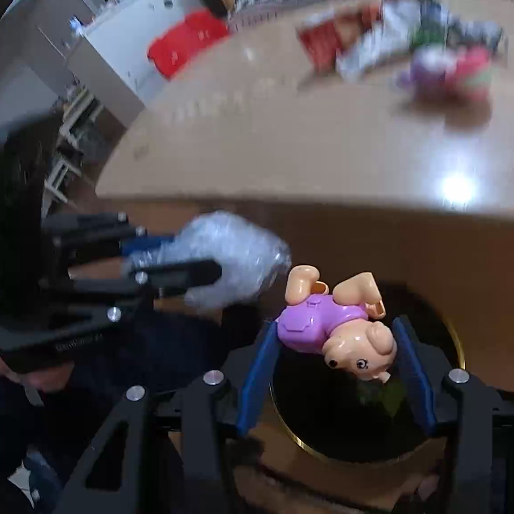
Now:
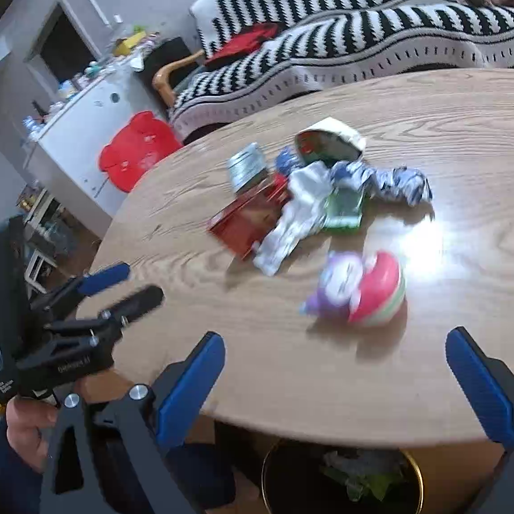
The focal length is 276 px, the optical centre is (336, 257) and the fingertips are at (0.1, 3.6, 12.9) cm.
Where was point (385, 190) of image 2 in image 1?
[467, 37]
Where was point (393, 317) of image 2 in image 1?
[481, 100]
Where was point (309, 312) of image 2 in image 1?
[402, 84]
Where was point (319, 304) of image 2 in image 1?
[413, 74]
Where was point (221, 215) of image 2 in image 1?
[312, 26]
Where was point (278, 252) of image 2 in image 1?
[364, 61]
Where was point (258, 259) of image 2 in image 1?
[341, 67]
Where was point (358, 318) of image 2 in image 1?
[454, 81]
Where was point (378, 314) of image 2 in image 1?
[473, 81]
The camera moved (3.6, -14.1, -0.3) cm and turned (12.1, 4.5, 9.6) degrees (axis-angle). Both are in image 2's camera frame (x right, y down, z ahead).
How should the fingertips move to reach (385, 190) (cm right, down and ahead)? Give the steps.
Match in image 1: (467, 37)
Lens distortion: too large to triangulate
Depth by eye ≈ 24.9 cm
Right of the camera ≈ 4.6 cm
Down from the camera ≈ -6.2 cm
Offset = (right, down, depth) − fingertips = (4.6, -6.2, 24.9) − (0.1, 3.6, 12.9) = (4.5, -9.8, 12.0) cm
Would the fingertips close on that exact spot? no
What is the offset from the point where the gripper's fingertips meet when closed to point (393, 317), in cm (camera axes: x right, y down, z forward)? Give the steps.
Match in image 1: (481, 100)
Lens distortion: too large to triangulate
Depth by eye ≈ 21.0 cm
Right of the camera ≈ 4.5 cm
Down from the camera ≈ 4.7 cm
Offset = (right, down, depth) − fingertips = (4.5, 4.7, 21.0) − (0.1, 3.6, 12.9) = (4.4, 1.1, 8.1) cm
Would the fingertips close on that exact spot? no
